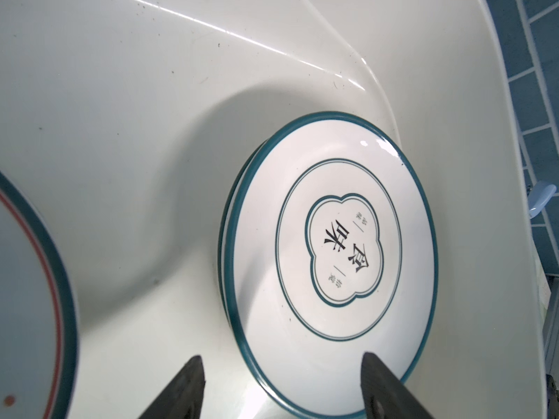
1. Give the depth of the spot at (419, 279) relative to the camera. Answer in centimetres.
18.3
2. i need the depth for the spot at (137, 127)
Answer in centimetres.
12.5
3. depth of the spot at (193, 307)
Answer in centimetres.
12.8
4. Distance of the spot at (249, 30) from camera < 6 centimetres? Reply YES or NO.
NO.
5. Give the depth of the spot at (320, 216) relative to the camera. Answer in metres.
0.159
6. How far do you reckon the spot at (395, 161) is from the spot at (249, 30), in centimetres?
12.9
